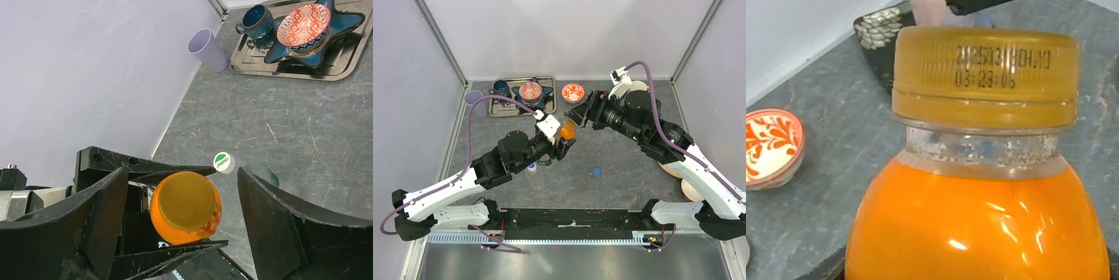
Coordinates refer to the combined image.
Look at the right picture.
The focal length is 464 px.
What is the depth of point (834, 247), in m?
0.535
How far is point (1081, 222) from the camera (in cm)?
9.6
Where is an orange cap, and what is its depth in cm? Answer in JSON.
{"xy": [985, 80], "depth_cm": 8.5}
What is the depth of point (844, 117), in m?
0.651
